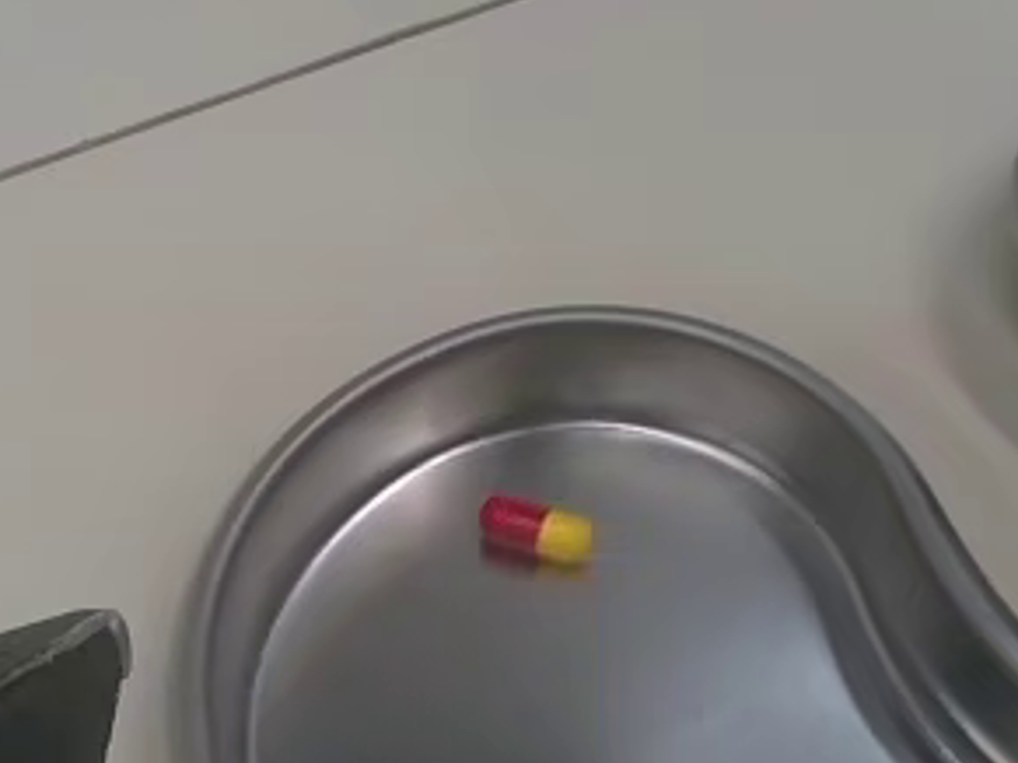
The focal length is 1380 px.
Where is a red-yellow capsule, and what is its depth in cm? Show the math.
Position in the image: (536, 533)
Endpoints: (479, 517), (591, 545)
Apparent size = √((591 - 479)² + (545 - 517)²) = 115 px
Actual size ≈ 1.8 cm
Distance from the camera = focal length · actual size / apparent size = 1380 · 1.8 / 115 = 21.6 cm
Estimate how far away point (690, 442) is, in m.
0.226
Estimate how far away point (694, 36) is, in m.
0.304
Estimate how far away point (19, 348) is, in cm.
25.2
